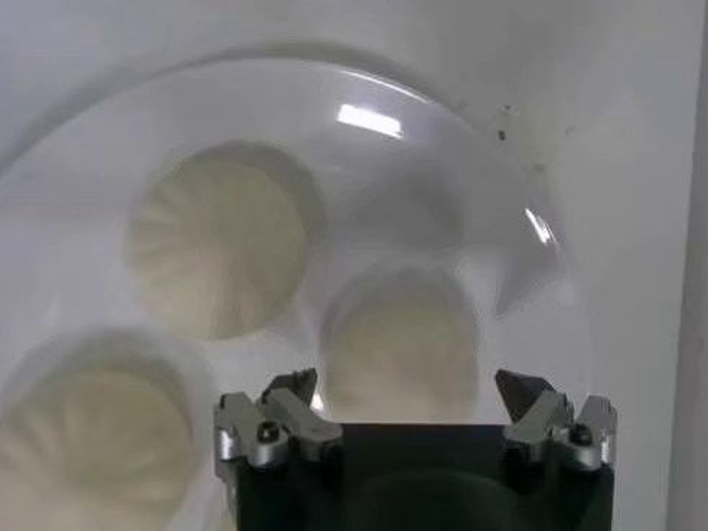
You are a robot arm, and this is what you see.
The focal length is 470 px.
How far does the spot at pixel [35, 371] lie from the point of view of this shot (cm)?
21.6 centimetres
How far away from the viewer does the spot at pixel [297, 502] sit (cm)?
12.7 centimetres
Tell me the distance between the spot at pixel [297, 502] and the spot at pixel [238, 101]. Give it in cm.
17.8 centimetres
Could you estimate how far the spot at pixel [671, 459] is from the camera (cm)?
30.4 centimetres
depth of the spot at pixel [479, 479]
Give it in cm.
13.2 centimetres
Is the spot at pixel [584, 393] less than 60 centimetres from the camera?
yes
